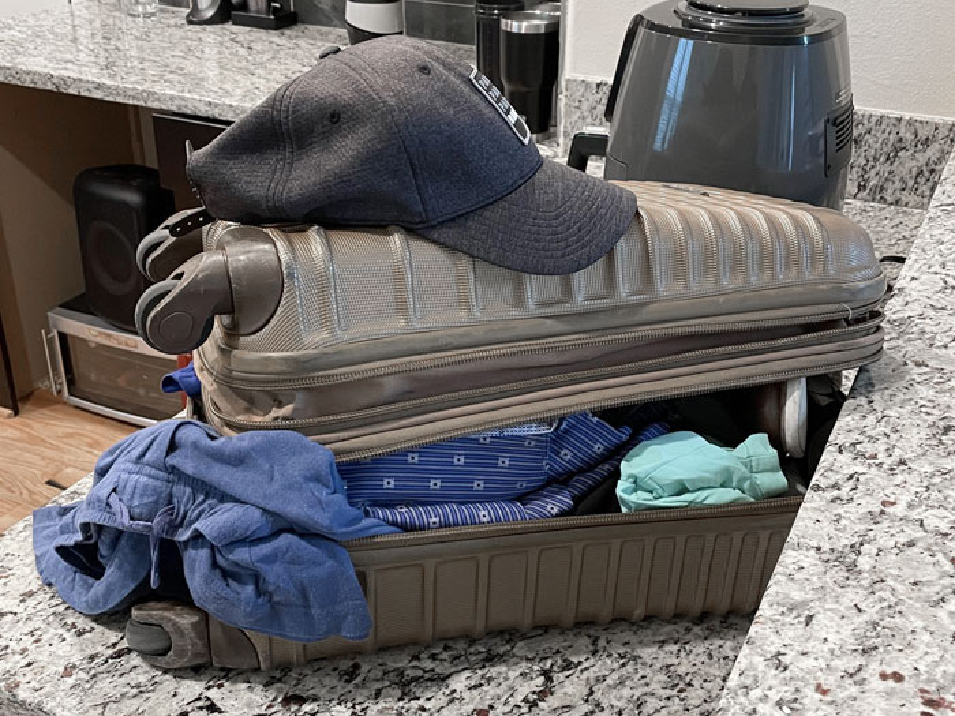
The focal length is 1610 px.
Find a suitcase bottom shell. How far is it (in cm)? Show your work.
Position in the image: (509, 580)
Edges: (127, 640), (787, 531)
Apparent span = sqrt((787 - 127)^2 + (640 - 531)^2) = 669 px
Actual span ≈ 44.9 cm
Depth = focal length * actual span / apparent span = 1610 * 44.9 / 669 = 108.1 cm
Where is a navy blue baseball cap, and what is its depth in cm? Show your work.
Position in the image: (408, 164)
Edges: (232, 127), (633, 209)
Apparent span = sqrt((633 - 232)^2 + (209 - 127)^2) = 409 px
Actual span ≈ 26.3 cm
Depth = focal length * actual span / apparent span = 1610 * 26.3 / 409 = 103.5 cm
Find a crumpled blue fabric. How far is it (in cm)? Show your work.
Position in the image: (216, 529)
Edges: (33, 513), (396, 529)
Apparent span = sqrt((396 - 33)^2 + (529 - 513)^2) = 363 px
Actual span ≈ 23.0 cm
Depth = focal length * actual span / apparent span = 1610 * 23.0 / 363 = 102.0 cm
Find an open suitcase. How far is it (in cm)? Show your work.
Position in the image: (506, 368)
Edges: (217, 428), (877, 347)
Apparent span = sqrt((877 - 217)^2 + (428 - 347)^2) = 665 px
Actual span ≈ 44.2 cm
Depth = focal length * actual span / apparent span = 1610 * 44.2 / 665 = 107.0 cm
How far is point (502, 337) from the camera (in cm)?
104.9
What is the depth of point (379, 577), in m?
1.05
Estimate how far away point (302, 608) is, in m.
1.01
